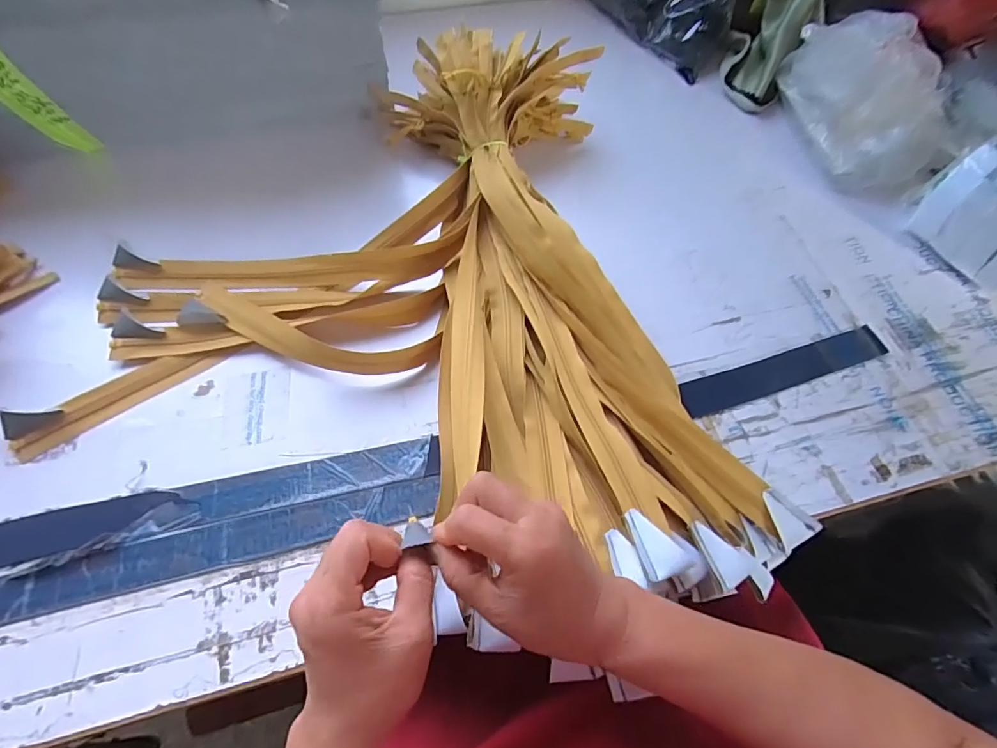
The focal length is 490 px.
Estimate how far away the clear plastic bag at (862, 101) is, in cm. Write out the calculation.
Edge pixels: (866, 10), (866, 193)
Real span ≈ 23.2 cm
Span in the image = 193 − 10 = 183 px
Distance from the camera = focal length × real span ÷ span in the image = 490 × 23.2 ÷ 183 = 62.1 cm
